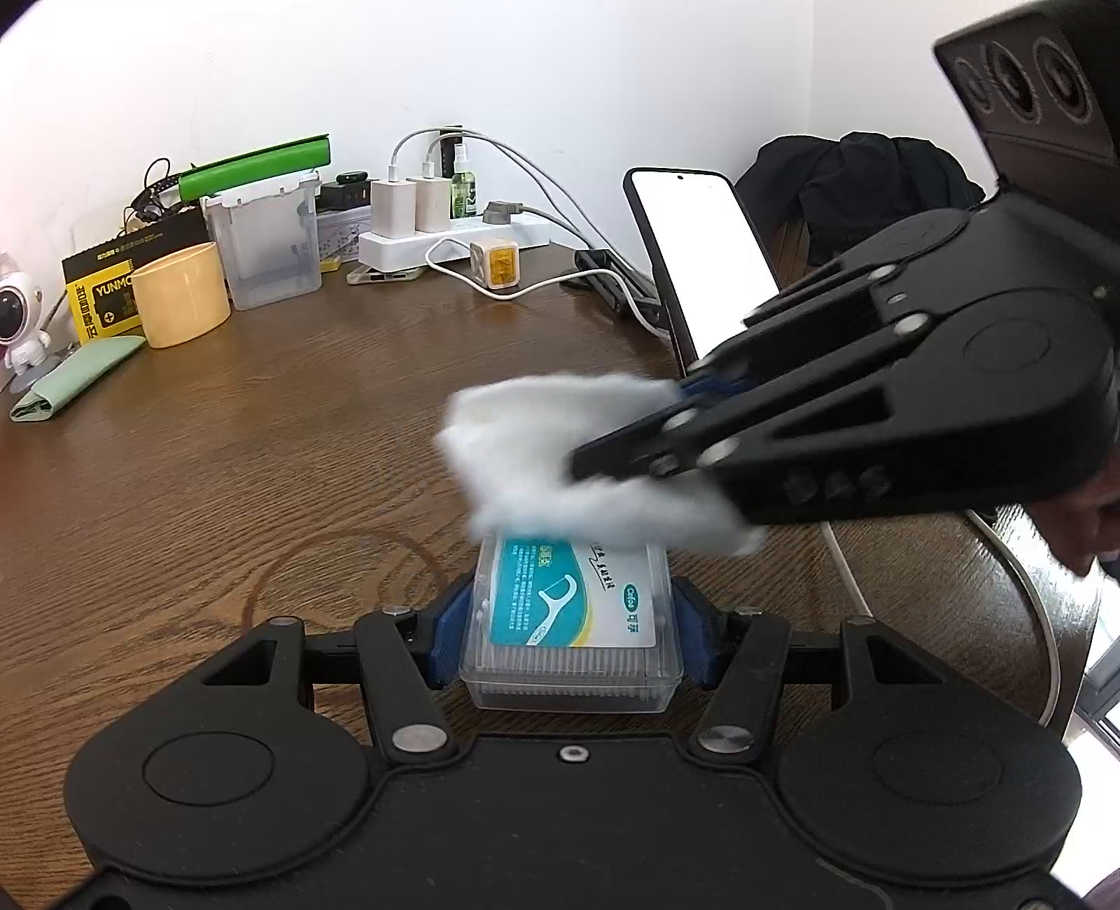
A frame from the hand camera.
(1) The phone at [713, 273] stays put; if you carried the yellow cup there, would you move it right or left across the image?
Solution: right
(2) For the box at [573, 627] to reach the yellow cup, which depth direction relative to the camera is needed: farther or closer?
Solution: farther
(3) hey, quick one: if someone slid the white cloth at [507, 440] over to the yellow cup, would it be getting closer to the camera or farther from it?
Solution: farther
(4) If the gripper picked up the box at [573, 627], would it bring it closer to the camera or farther from the camera to place it at the phone?
Solution: farther
(5) On screen, is the box at [573, 627] positioned down or up compared with the phone?
Solution: down
(6) Seen from the wrist camera, is moving the yellow cup toward the box at [573, 627] a move to the right or to the left?
Solution: right
(7) To place the white cloth at [507, 440] at the yellow cup, which direction across the image would it travel, left or right?
Solution: left
